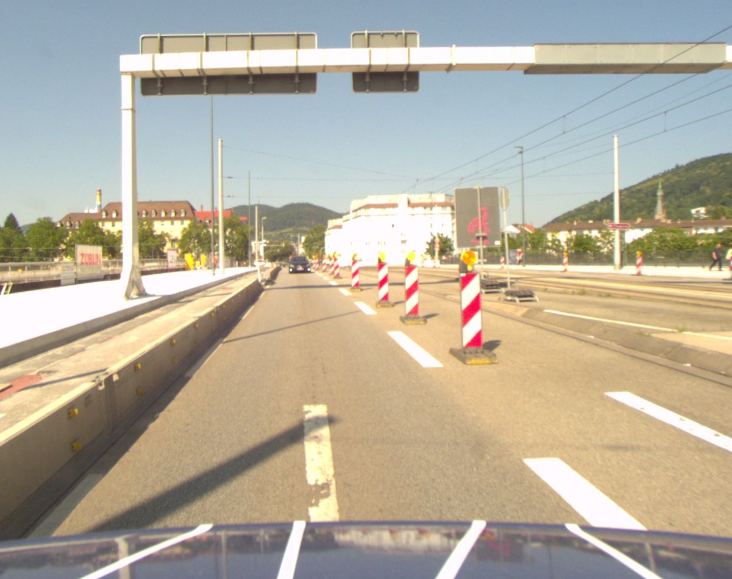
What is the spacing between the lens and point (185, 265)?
48465mm

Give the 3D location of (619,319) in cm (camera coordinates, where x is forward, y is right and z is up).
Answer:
(1095, 470, -53)

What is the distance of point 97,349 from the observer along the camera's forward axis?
9.66 m

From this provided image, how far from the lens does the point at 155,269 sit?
124 ft

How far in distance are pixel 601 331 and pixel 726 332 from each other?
1.83 metres

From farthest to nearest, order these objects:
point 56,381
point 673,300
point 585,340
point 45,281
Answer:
point 45,281
point 673,300
point 585,340
point 56,381

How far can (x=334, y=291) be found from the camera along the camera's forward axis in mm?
21266

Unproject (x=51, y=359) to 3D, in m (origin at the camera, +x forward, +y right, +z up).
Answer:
(8.74, -5.57, -1.23)

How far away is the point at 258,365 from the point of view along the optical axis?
789 centimetres

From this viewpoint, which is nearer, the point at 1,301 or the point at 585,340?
the point at 585,340

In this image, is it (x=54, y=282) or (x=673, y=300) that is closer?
(x=673, y=300)

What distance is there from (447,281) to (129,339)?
17.6 meters

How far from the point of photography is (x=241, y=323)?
12.3 meters

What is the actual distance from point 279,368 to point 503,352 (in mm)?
3509

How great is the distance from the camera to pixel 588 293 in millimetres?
16385

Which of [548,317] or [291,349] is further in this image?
[548,317]

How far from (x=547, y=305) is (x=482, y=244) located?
5032 millimetres

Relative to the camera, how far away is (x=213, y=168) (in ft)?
107

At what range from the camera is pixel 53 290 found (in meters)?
19.7

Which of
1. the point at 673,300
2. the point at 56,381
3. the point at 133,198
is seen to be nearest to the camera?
the point at 56,381

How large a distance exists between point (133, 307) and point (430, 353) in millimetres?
9563

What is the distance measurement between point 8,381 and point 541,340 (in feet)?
27.7

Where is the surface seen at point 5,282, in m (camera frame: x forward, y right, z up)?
(17.59, -13.08, 0.22)
